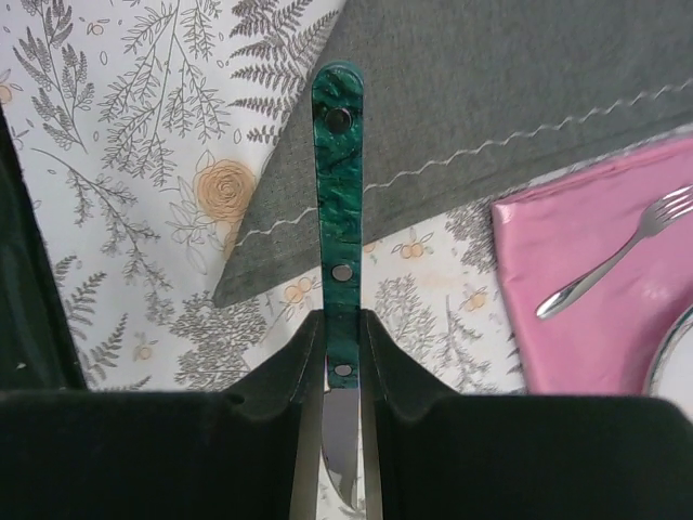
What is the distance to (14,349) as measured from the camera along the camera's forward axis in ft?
0.846

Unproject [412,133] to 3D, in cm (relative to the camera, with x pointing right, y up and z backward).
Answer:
(4.5, 9.0, -29.3)

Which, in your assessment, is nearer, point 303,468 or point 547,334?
point 303,468

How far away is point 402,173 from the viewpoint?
11.51 inches

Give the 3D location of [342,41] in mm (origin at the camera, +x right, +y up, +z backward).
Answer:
(-3, 148, -280)

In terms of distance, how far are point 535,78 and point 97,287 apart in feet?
1.090

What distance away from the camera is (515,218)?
0.970 feet

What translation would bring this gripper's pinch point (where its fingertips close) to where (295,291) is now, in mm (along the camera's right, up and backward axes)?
(-33, 1, -138)

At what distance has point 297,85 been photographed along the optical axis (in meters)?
0.278

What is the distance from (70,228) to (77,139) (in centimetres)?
5.4

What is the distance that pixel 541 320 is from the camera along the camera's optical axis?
0.318 metres

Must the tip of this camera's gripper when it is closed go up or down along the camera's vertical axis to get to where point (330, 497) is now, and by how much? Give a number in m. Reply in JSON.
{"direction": "down", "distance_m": 0.148}

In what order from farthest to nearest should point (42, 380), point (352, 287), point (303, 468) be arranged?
point (42, 380)
point (352, 287)
point (303, 468)

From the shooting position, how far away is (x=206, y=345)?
0.279 m

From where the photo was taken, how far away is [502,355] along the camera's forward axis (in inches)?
12.60

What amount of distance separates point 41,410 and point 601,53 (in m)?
0.393

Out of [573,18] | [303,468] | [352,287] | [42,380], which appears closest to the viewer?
[303,468]

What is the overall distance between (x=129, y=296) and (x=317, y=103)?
222mm

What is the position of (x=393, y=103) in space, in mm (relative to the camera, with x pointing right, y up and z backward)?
(32, 110, -289)

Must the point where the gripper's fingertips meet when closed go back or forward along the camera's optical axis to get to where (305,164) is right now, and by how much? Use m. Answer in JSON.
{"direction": "forward", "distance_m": 0.127}

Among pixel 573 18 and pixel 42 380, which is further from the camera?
pixel 573 18

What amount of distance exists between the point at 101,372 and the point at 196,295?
0.076 meters

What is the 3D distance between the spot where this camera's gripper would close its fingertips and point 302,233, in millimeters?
137

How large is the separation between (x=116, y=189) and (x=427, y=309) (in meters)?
0.220

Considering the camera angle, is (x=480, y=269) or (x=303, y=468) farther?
(x=480, y=269)

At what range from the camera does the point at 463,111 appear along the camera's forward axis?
0.299m

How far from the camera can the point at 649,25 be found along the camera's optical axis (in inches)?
12.64
